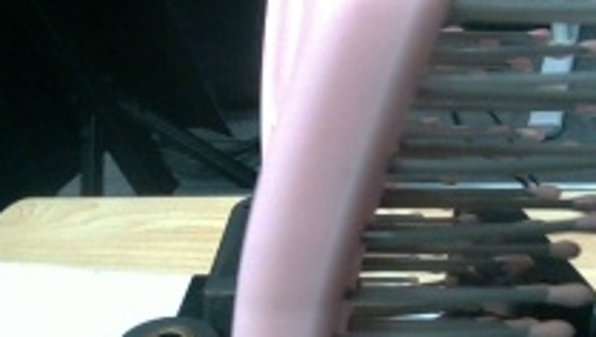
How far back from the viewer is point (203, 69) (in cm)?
161.3

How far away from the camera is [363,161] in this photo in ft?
0.174

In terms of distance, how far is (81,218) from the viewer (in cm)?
53.0

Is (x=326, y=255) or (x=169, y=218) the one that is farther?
(x=169, y=218)

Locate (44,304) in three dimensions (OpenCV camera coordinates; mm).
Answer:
(-173, 93, 420)

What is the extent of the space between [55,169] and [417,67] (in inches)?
60.19

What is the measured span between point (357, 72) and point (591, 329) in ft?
0.155

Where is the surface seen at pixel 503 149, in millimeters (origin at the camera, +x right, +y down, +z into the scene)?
(22, -2, 67)

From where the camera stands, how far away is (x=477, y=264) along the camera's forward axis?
0.073 m

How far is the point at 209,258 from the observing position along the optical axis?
42.7cm

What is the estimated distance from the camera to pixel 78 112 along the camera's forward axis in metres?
1.485

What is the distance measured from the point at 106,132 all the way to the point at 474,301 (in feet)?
4.996

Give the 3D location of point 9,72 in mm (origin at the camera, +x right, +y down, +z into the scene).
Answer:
(-616, -203, 1353)

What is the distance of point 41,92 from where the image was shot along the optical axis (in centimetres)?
142.5

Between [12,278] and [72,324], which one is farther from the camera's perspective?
[12,278]

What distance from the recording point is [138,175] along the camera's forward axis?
1.576 m

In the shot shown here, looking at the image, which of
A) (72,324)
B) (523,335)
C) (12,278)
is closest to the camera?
(523,335)

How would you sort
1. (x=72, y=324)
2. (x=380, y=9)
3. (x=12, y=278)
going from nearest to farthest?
(x=380, y=9) < (x=72, y=324) < (x=12, y=278)

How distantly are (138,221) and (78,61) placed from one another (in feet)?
3.371

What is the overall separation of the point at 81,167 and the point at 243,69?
1.519 feet

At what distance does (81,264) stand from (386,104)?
465mm

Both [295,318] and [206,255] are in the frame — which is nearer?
[295,318]

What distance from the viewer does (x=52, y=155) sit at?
1459 mm
